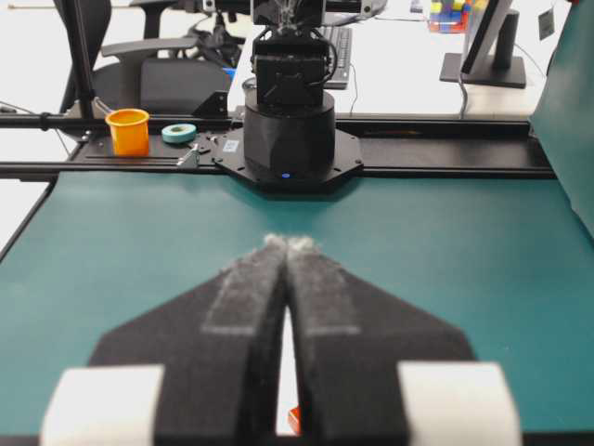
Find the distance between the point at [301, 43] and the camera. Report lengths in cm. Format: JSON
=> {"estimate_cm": 66.5}
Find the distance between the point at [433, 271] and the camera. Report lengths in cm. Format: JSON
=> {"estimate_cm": 65.0}
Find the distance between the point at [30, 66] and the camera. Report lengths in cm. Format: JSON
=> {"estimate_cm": 232.3}
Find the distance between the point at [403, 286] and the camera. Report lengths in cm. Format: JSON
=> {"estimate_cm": 62.7}
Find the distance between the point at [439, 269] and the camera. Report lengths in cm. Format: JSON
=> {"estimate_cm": 65.3}
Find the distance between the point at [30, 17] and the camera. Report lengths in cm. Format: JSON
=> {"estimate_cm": 288.0}
